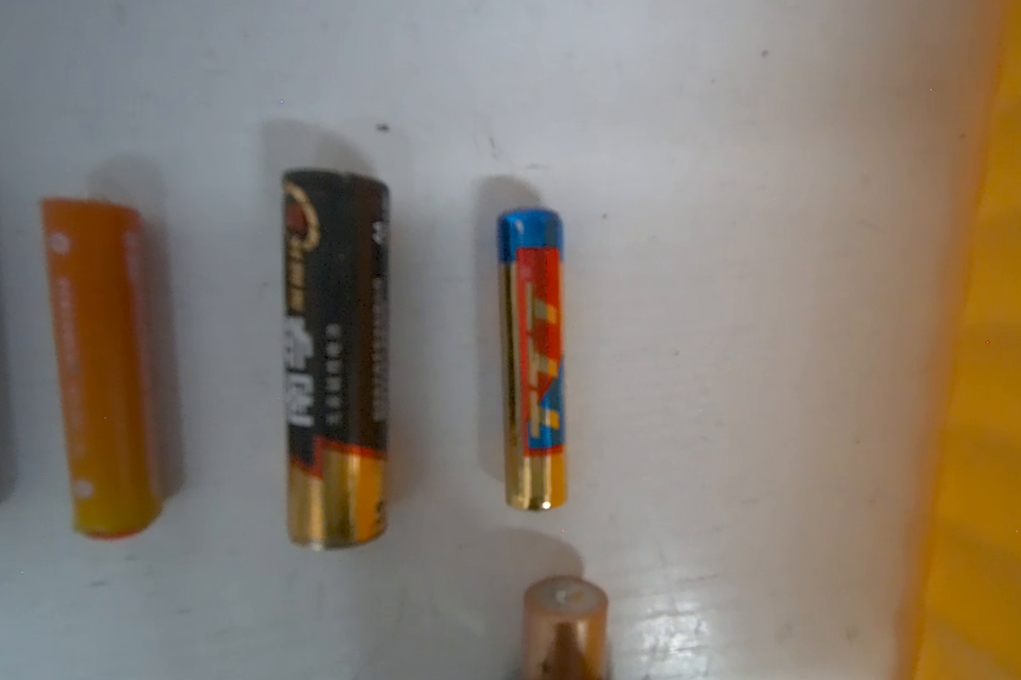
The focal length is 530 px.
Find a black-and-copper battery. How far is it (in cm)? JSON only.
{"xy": [332, 204], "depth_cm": 6.7}
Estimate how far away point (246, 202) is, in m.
0.078
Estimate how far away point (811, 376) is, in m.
0.092
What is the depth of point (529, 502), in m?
0.082
